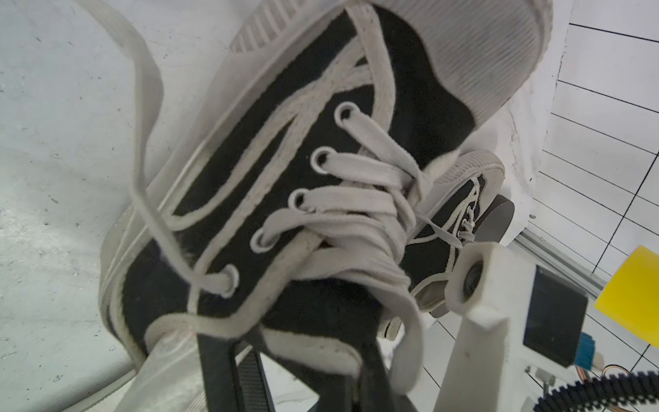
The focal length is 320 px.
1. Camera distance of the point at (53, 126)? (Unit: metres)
Around 0.149 m.
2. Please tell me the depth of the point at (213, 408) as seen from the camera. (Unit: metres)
Maybe 0.096 m.
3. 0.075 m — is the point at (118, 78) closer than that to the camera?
No.
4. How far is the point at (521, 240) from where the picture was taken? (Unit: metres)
Close to 0.697 m.
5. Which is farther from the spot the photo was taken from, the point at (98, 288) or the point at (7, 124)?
The point at (98, 288) is deeper.
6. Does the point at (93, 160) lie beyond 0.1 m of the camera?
Yes.
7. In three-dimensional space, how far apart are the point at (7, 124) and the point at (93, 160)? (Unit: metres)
approx 0.032 m
